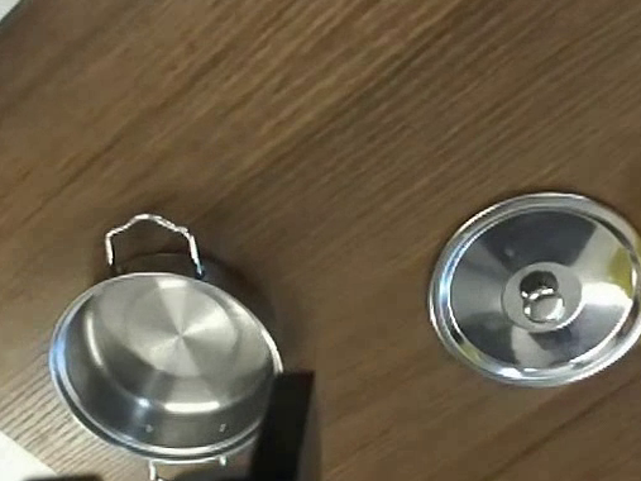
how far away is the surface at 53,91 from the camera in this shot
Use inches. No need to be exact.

15

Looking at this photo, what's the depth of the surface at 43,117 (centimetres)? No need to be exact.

40

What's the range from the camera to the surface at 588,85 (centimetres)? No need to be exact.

36

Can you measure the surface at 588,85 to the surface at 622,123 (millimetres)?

22

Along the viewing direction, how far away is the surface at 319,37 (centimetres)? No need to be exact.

37

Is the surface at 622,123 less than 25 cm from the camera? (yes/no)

no

